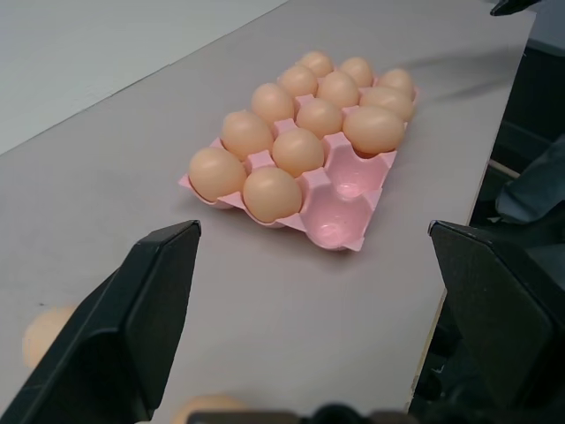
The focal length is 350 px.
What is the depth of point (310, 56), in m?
0.35
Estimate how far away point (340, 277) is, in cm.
22.0
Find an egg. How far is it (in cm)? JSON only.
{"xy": [216, 172], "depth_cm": 23.4}
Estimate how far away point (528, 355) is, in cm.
6.4
